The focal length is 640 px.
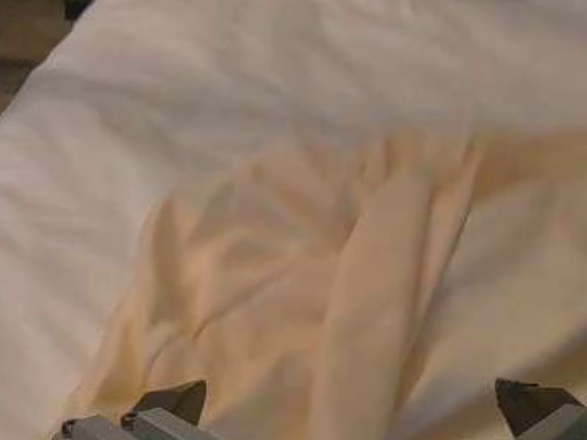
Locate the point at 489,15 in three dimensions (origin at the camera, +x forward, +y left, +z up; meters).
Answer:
(0.952, -0.294, 0.307)

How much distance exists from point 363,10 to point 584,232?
2.000 feet

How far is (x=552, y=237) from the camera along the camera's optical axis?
36.1cm

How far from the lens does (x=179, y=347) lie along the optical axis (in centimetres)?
31.5

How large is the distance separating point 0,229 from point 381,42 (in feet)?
1.715

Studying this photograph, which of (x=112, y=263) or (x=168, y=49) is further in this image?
(x=168, y=49)

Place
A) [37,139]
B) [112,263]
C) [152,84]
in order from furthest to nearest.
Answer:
[152,84], [37,139], [112,263]

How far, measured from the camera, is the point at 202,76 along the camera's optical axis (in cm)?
65.3

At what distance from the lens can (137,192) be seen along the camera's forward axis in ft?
1.464

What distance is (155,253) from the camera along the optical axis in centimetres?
37.0

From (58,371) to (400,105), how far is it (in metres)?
0.441

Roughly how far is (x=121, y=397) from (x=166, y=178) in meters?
0.206

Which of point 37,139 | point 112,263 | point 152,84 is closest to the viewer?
point 112,263

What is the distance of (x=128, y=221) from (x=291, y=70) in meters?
0.330

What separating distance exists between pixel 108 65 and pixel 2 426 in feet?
1.539

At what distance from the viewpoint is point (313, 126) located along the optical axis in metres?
0.585

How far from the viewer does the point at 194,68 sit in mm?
667

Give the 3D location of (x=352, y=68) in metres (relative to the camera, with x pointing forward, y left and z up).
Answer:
(0.708, -0.066, 0.167)

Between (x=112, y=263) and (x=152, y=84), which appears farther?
(x=152, y=84)

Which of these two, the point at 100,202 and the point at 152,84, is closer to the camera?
the point at 100,202

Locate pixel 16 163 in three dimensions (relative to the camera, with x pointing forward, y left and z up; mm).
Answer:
(474, 202, 41)

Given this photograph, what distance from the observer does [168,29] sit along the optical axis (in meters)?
0.750

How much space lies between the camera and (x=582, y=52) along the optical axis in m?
0.841
